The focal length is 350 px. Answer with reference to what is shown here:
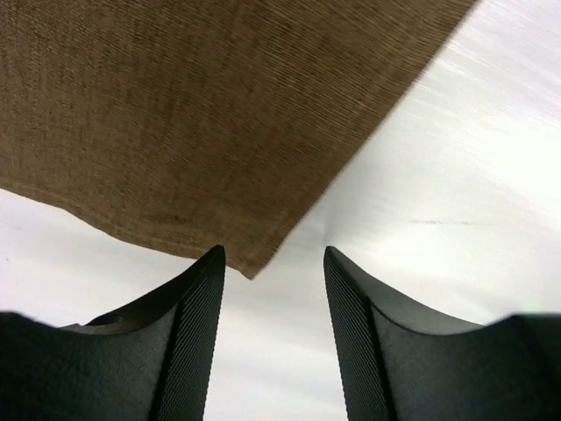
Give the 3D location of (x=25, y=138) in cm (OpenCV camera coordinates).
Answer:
(-9.6, -2.8, 12.8)

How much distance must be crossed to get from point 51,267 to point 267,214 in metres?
0.133

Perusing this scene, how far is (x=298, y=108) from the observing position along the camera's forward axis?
0.110m

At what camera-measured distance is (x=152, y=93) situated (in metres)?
0.112

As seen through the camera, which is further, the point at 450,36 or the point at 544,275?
the point at 544,275

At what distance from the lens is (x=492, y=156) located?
116mm

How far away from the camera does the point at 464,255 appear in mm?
150

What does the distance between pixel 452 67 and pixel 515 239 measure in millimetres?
83

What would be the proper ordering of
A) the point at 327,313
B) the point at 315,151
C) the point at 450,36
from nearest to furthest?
1. the point at 450,36
2. the point at 315,151
3. the point at 327,313

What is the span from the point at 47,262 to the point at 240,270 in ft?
0.352

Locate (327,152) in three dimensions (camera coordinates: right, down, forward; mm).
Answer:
(16, -21, 121)

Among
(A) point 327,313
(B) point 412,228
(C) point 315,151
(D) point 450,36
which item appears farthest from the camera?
(A) point 327,313

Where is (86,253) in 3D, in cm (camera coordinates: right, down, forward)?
(-10.0, 2.1, 17.6)

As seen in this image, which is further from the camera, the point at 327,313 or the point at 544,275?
the point at 327,313

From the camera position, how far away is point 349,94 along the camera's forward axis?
4.16 inches

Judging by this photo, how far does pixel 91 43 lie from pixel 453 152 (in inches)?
4.73

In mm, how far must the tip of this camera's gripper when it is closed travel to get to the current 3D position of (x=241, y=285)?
42

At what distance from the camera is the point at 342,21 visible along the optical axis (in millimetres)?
92

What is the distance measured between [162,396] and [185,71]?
89mm

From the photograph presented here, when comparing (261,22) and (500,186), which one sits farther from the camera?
(500,186)

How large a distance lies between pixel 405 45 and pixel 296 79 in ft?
0.104

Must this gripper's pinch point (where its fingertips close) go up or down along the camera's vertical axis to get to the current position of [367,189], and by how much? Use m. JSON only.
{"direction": "up", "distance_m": 0.027}

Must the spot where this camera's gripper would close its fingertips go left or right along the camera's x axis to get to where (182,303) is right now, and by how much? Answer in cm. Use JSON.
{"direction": "left", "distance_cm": 2.2}

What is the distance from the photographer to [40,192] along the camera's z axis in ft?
0.487

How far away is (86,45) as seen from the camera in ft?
0.336

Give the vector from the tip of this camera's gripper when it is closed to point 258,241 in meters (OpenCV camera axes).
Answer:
(-0.007, -0.005, 0.007)

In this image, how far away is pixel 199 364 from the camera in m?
0.106
